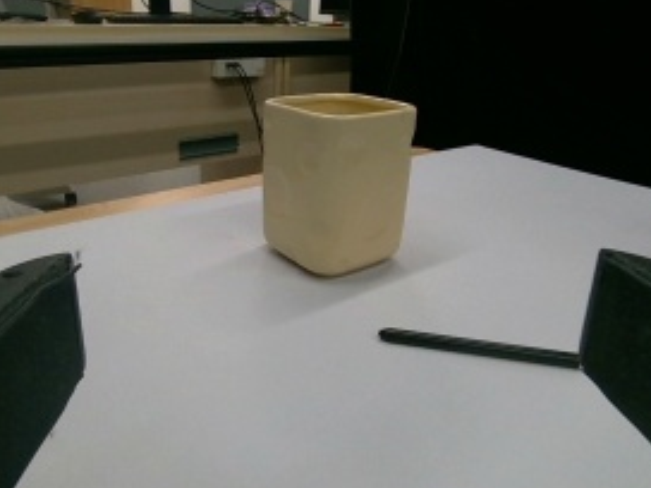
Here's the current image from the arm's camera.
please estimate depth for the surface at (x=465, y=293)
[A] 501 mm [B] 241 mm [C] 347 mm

[C] 347 mm

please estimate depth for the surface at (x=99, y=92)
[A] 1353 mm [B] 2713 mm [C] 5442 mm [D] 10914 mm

[A] 1353 mm

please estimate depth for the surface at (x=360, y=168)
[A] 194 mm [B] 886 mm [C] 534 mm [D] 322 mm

[D] 322 mm

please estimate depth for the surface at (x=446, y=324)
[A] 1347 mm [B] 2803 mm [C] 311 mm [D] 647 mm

[C] 311 mm

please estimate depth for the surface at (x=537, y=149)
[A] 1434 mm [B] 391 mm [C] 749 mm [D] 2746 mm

[A] 1434 mm

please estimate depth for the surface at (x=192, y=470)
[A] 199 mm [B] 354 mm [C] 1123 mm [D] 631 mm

[A] 199 mm

